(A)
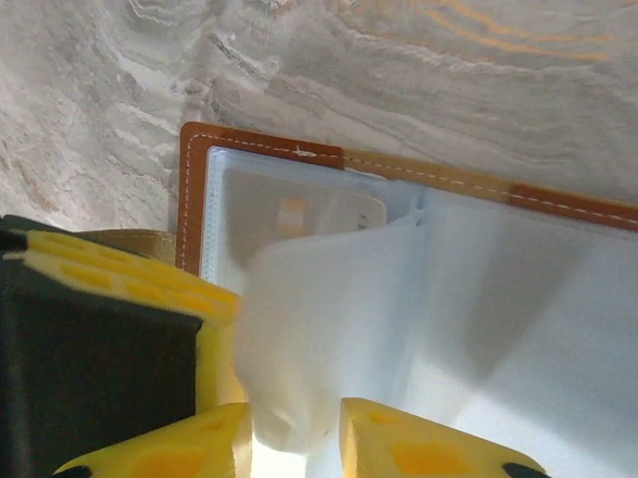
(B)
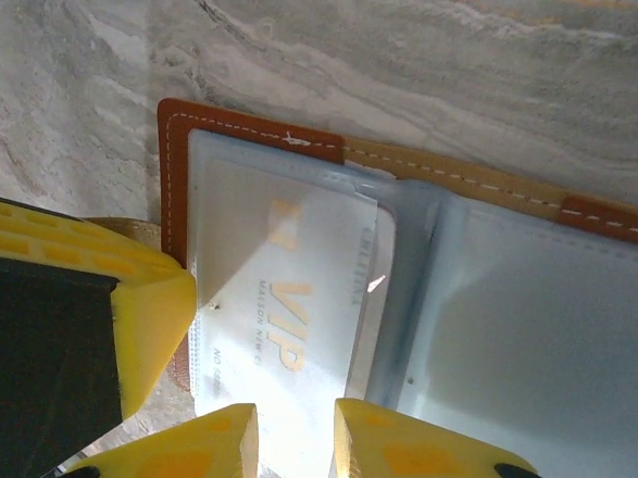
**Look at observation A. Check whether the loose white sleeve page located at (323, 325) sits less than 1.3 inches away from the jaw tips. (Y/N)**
Y

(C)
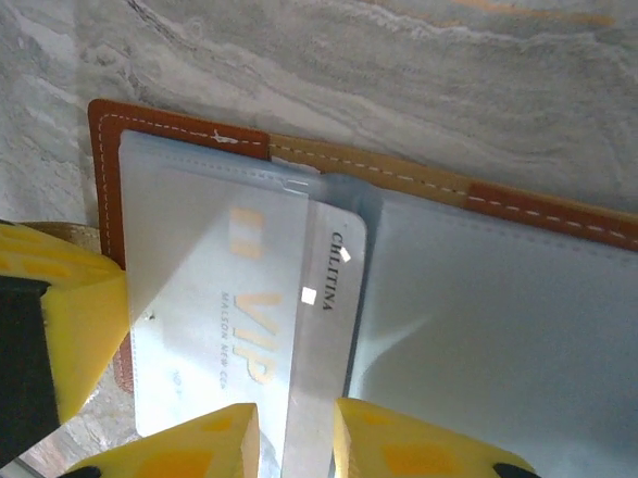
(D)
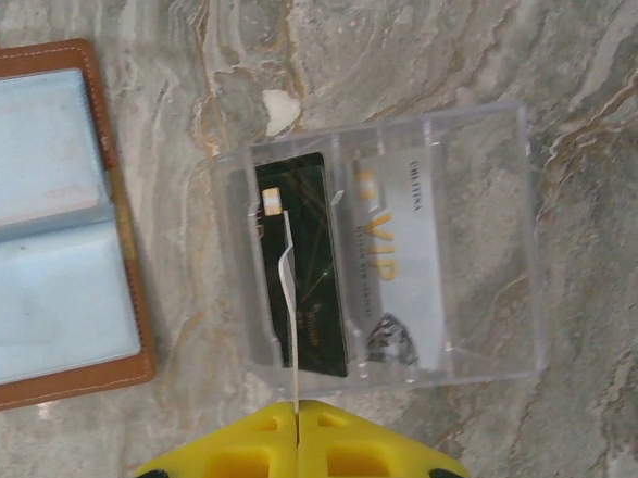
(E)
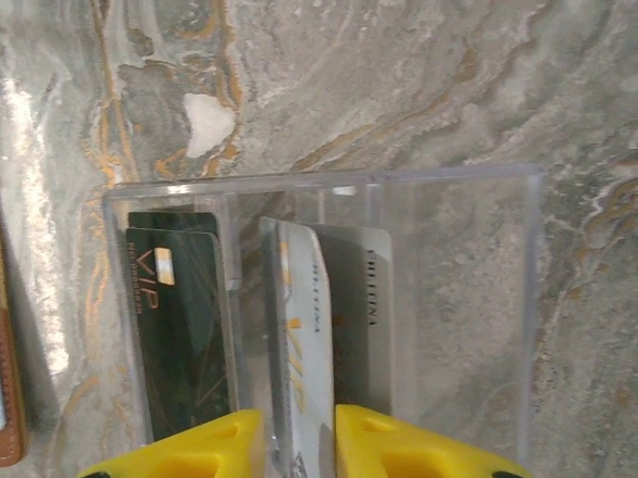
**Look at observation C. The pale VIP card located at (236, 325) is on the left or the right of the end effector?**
left

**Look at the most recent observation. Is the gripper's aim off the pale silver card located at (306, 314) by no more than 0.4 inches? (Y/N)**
N

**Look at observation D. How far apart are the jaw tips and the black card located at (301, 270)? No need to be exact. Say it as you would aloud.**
three inches

